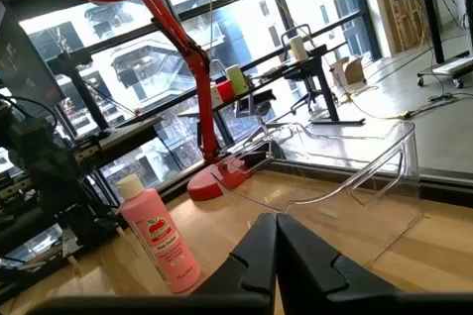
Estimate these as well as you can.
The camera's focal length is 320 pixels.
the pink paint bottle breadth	4.6 cm
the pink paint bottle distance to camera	38.1 cm
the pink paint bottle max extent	16.2 cm
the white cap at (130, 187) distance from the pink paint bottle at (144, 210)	3.2 cm
